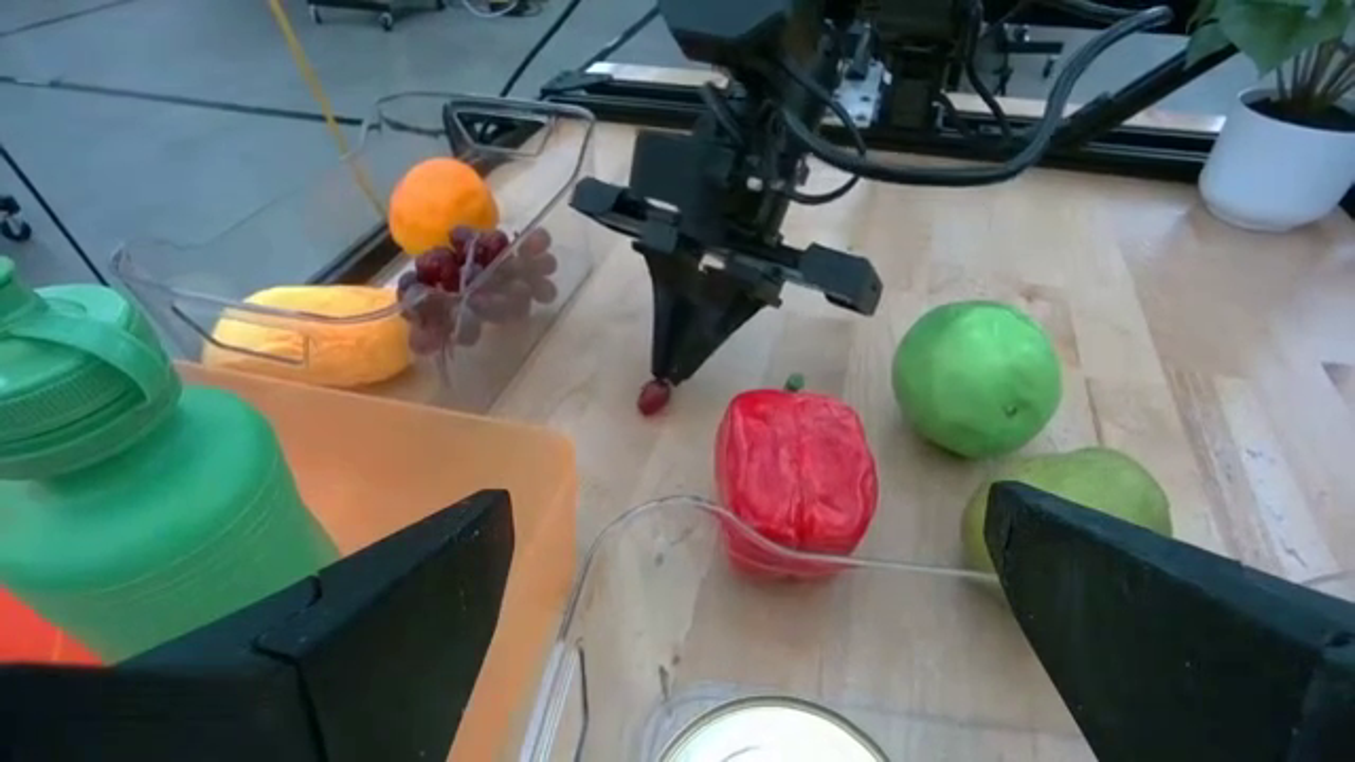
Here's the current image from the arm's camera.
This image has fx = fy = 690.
Quick one: depth of the red bell pepper (centimeters)?

28.0 centimeters

Does the red bell pepper measure less than 5 centimeters from side to side?

no

i need the depth for the berry
(Unit: centimeters)

38.7 centimeters

